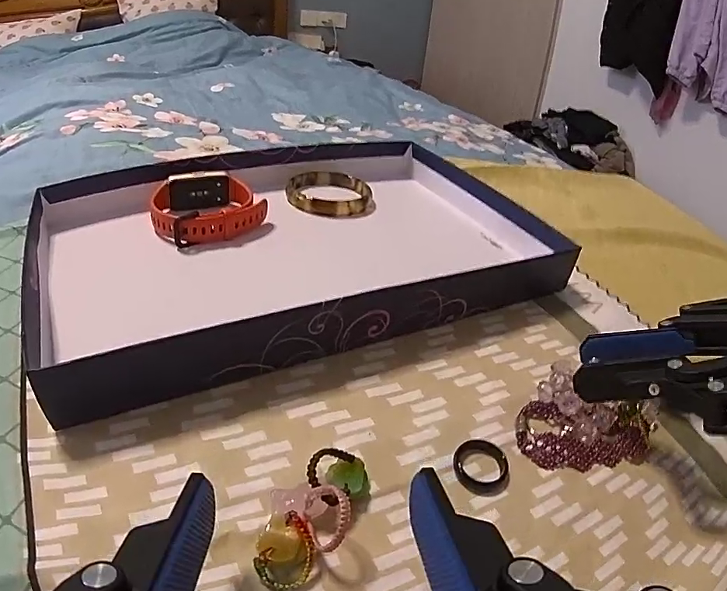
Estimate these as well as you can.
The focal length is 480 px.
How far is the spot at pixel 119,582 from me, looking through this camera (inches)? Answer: Relative to the camera, the spot at pixel 119,582 sits at a depth of 2.4in.
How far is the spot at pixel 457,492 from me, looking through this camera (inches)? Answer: Relative to the camera, the spot at pixel 457,492 sits at a depth of 6.3in.
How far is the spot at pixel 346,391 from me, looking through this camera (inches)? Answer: Relative to the camera, the spot at pixel 346,391 sits at a depth of 7.7in.
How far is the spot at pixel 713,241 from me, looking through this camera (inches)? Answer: Relative to the camera, the spot at pixel 713,241 sits at a depth of 17.8in.
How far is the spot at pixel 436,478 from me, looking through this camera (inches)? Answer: Relative to the camera, the spot at pixel 436,478 sits at a depth of 4.4in.
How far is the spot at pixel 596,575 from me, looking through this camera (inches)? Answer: Relative to the camera, the spot at pixel 596,575 sits at a depth of 5.4in.
